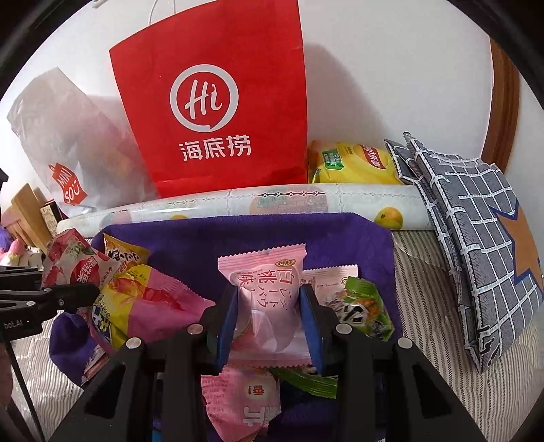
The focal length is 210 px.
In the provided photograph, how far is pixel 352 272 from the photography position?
164 millimetres

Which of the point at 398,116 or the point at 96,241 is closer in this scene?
the point at 96,241

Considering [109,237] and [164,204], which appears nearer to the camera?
[109,237]

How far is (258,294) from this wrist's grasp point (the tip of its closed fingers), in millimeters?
22

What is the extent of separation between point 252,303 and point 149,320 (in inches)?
2.91

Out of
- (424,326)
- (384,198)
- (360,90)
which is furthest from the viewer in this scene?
(360,90)

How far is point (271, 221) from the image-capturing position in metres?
0.22

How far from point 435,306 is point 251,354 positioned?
192 millimetres

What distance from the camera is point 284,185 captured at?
0.764ft

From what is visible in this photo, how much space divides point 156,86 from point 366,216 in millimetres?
284

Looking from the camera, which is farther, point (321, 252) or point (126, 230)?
point (126, 230)

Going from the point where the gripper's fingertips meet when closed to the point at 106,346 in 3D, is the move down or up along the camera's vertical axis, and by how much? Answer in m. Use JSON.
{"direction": "down", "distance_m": 0.040}

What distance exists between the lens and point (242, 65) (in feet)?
0.51

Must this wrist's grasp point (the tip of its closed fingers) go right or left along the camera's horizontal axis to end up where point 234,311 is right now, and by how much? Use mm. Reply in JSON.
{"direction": "left", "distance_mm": 19}

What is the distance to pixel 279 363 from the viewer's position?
0.326 feet

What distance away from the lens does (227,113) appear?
0.650ft

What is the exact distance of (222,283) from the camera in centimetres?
20.2

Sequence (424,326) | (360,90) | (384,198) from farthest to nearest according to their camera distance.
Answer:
1. (360,90)
2. (384,198)
3. (424,326)

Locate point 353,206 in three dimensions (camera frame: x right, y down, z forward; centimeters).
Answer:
(9.2, -3.2, 21.3)

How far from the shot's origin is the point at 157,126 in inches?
8.34

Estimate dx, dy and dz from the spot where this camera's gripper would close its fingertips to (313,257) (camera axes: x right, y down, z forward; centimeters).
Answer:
(4.4, -1.6, 7.6)

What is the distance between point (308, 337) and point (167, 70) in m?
0.27

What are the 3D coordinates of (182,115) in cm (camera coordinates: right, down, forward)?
(-10.1, -14.2, 20.2)

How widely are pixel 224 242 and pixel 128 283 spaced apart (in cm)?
11.7

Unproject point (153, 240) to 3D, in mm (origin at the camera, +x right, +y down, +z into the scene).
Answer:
(-146, 5, 238)

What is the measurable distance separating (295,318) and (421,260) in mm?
189

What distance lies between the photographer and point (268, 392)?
0.288 feet
